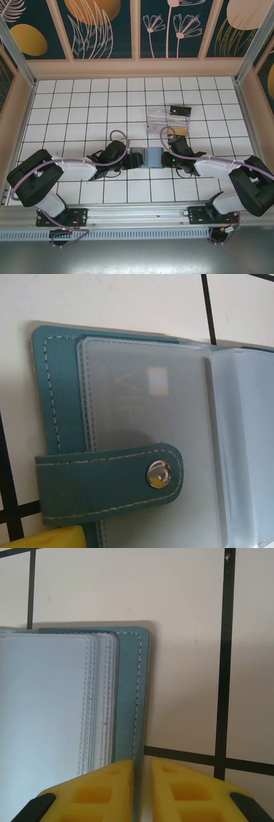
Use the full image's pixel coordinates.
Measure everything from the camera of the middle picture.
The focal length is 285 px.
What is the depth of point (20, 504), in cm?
8.8
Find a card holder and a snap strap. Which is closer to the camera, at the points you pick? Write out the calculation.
Card holder: at (165, 420), depth ≈ 11.0 cm
Snap strap: at (108, 481), depth ≈ 8.9 cm
Compare the depths: 8.9 < 11.0
Closer: snap strap
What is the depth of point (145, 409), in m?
0.105
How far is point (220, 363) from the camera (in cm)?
12.8
